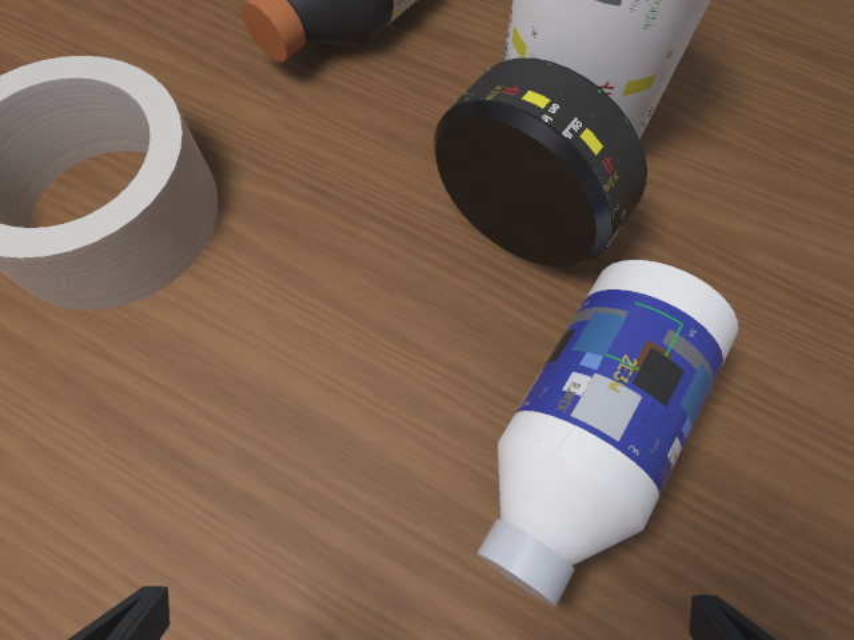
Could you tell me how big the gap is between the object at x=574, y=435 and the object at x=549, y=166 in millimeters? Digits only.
6
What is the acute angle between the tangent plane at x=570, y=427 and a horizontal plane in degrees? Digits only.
23
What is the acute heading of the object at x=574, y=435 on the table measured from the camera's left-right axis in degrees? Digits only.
57
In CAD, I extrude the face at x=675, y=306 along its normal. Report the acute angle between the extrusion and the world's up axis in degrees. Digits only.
2
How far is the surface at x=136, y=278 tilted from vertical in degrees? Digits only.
0
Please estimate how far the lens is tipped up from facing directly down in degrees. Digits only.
23
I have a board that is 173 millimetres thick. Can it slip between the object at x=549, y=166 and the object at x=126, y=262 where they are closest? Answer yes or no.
no
